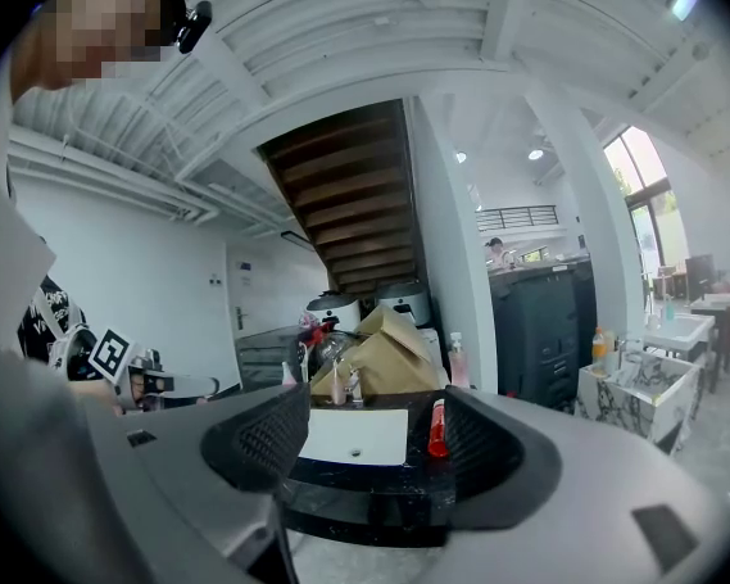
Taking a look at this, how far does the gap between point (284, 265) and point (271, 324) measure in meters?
1.210

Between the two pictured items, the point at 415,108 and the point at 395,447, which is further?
the point at 415,108

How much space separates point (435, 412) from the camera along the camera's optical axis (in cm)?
52.2

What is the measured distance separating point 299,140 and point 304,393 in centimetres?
199.9

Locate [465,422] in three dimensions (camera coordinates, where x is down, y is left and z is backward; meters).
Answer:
(0.057, -0.042, -0.067)

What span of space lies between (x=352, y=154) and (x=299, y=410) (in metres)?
1.980

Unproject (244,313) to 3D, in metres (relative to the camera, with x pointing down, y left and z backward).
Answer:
(0.324, 1.760, -2.575)

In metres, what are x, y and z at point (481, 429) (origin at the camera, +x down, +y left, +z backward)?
(0.052, -0.043, -0.056)

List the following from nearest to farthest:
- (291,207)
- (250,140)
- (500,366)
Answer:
(500,366)
(250,140)
(291,207)

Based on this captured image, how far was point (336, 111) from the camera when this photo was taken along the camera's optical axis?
3.627ft

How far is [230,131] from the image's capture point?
102.3 cm

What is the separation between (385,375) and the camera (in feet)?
2.618

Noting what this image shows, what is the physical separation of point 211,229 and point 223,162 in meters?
0.996

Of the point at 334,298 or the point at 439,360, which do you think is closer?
the point at 439,360

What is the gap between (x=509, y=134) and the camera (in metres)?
1.361

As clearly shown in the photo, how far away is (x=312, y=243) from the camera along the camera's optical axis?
2295 millimetres

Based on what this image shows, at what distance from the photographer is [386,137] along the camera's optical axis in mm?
1484

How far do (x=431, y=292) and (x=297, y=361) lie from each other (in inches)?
85.19

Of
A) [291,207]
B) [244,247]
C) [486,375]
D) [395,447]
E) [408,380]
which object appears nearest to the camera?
[395,447]

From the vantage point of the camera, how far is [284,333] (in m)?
1.173

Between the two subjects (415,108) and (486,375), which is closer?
(486,375)

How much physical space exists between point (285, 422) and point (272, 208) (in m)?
3.177

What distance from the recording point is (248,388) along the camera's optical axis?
44.06 inches
